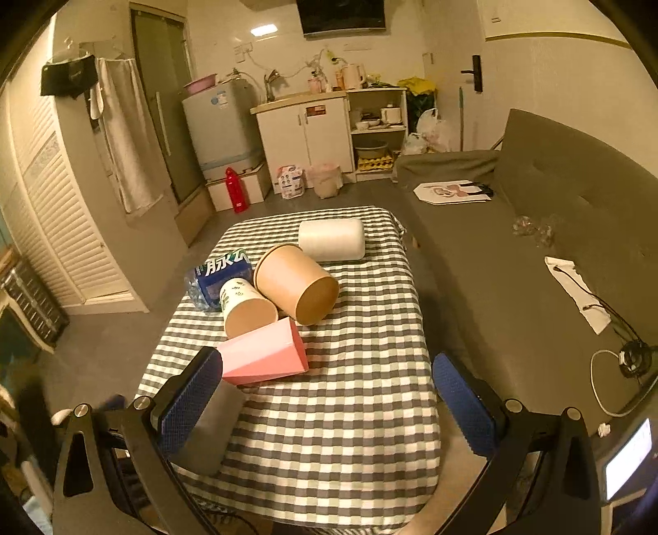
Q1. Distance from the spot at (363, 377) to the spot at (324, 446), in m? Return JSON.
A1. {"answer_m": 0.088}

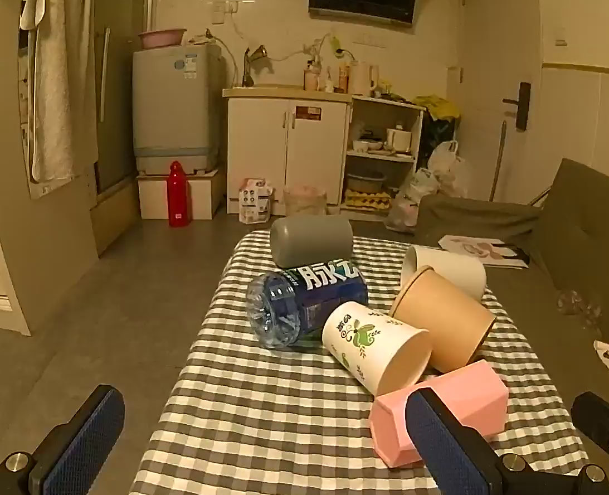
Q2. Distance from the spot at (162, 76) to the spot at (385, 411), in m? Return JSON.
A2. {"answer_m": 1.986}

